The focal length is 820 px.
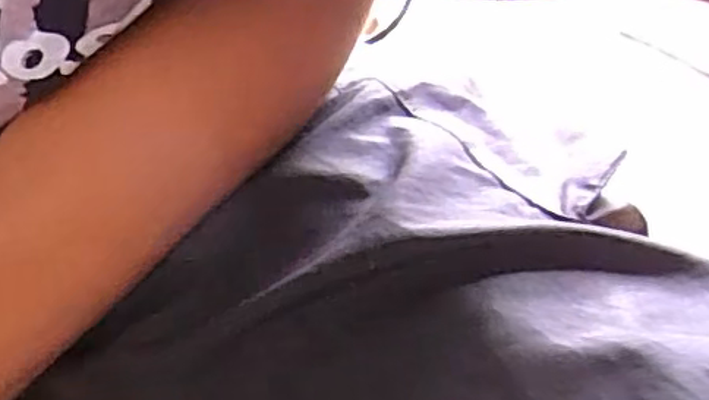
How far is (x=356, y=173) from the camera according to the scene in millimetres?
293

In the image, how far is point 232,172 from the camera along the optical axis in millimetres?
282

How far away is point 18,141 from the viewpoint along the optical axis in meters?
0.260

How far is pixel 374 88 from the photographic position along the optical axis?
12.82 inches

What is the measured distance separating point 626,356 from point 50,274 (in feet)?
0.557

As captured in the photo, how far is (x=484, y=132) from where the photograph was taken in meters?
0.321

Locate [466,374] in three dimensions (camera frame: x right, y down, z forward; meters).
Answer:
(0.032, 0.050, 0.244)

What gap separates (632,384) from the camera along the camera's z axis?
0.225 m

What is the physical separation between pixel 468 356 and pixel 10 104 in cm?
16.7

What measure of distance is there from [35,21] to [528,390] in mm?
176

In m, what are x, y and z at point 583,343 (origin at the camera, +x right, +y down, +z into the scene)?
(0.062, 0.039, 0.235)

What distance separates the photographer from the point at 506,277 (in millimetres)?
255

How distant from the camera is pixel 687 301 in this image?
0.256m

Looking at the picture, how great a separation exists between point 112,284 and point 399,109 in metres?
0.129

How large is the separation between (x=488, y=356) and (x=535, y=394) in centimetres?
1.6

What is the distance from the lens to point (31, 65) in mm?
245

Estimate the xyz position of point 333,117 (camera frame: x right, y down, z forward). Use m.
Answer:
(-0.009, -0.032, 0.312)

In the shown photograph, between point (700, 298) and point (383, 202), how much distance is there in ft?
0.326
